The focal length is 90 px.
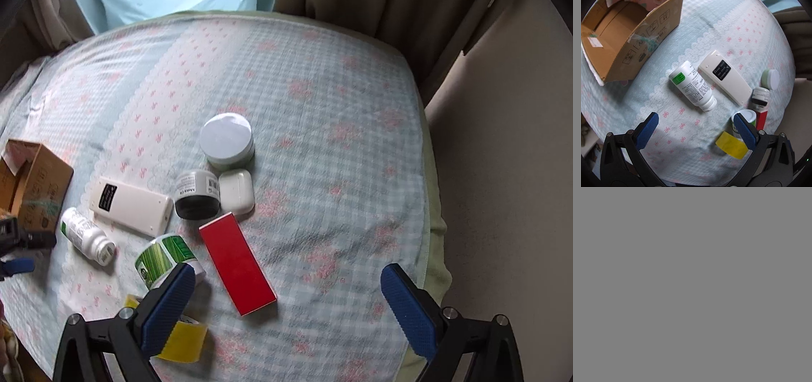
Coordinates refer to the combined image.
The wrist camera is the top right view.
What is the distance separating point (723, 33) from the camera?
6.69 inches

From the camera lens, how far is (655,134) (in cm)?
16.9

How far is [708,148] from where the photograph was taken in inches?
8.00

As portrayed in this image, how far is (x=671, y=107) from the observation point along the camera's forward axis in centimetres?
17.0

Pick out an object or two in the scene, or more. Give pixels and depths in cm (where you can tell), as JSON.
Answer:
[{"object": "white remote", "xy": [725, 77], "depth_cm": 17.9}, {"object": "cardboard box", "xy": [617, 43]}, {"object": "yellow tape roll", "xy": [732, 145], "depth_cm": 15.4}]

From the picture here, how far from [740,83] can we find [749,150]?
30.0 centimetres

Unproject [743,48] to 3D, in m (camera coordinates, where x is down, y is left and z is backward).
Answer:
(-0.104, -0.119, -0.185)

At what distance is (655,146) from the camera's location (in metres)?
0.17

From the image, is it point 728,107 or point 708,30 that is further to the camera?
point 728,107

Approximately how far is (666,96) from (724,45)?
0.17m

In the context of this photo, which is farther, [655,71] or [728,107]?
[728,107]

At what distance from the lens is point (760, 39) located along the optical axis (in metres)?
0.20

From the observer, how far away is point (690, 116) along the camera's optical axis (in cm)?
18.0

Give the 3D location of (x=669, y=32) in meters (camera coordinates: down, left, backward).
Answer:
(-0.113, 0.053, -0.145)

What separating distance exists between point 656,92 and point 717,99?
12.6 cm

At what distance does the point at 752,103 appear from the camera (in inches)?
8.53

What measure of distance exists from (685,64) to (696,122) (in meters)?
0.12
